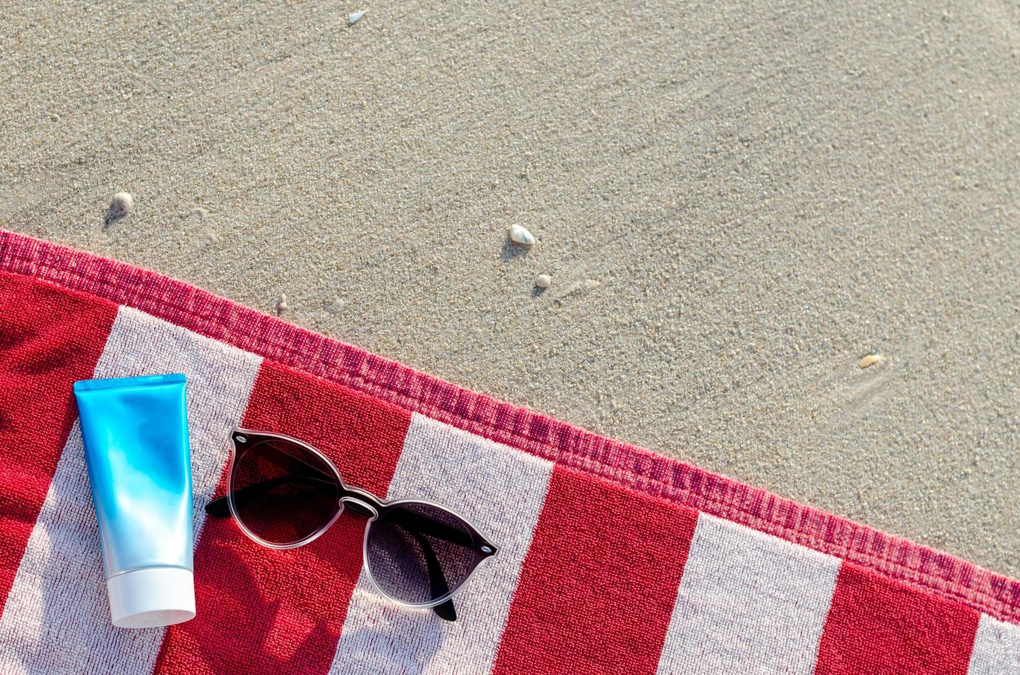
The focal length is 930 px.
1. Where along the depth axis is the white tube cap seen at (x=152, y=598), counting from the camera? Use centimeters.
Around 45.5 cm.
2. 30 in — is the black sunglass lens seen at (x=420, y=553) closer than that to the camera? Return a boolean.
true
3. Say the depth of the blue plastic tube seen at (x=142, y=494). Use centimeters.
47.1 cm.
